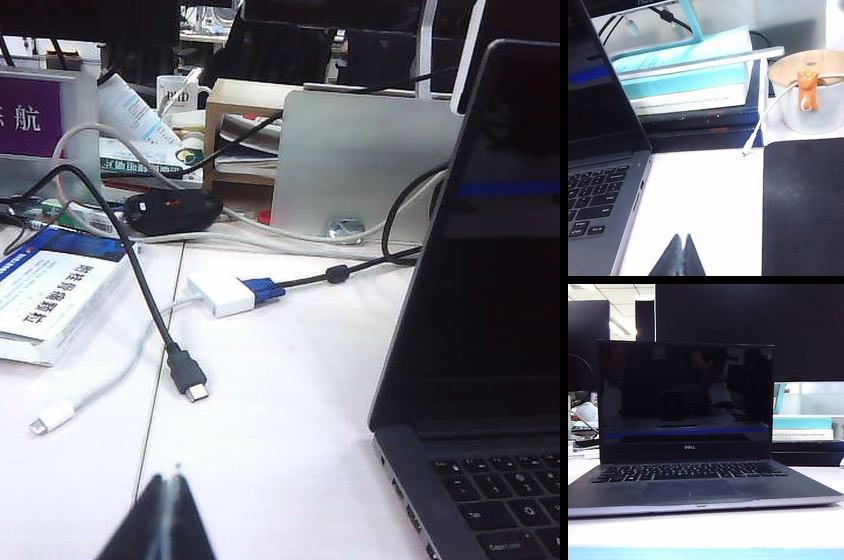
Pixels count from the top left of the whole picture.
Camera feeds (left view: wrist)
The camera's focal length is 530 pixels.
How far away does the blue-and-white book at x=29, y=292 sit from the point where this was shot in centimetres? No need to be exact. Around 40 cm.
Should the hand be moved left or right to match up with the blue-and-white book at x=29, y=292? Left.
